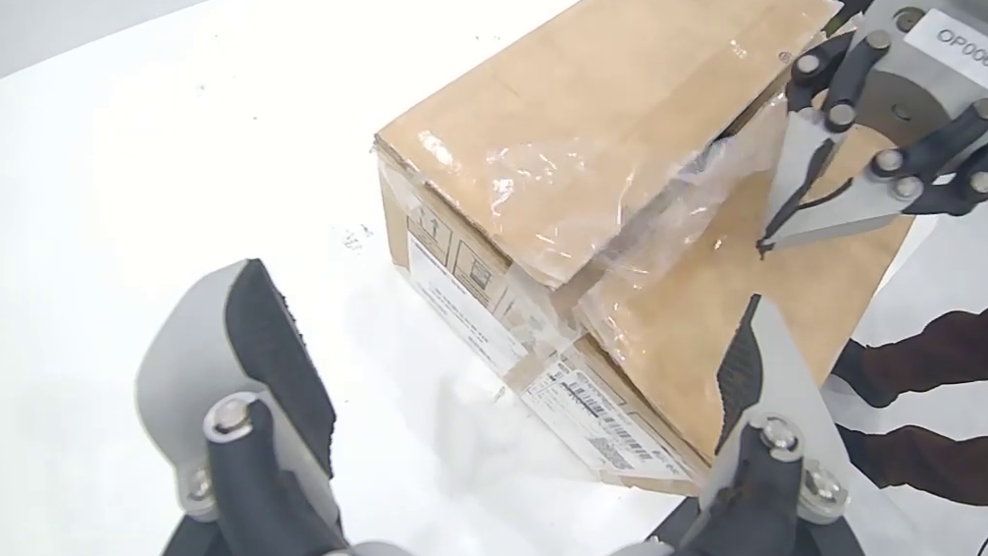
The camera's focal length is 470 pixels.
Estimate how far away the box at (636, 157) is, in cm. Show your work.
Actual size ≈ 24.0 cm
Opposite edges: (528, 35), (826, 371)
Apparent size = sqrt((826 - 528)^2 + (371 - 35)^2) = 449 px
Depth = focal length * actual size / apparent size = 470 * 24.0 / 449 = 25.1 cm
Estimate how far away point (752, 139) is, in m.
0.26
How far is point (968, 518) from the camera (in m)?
1.03
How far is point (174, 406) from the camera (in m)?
0.08
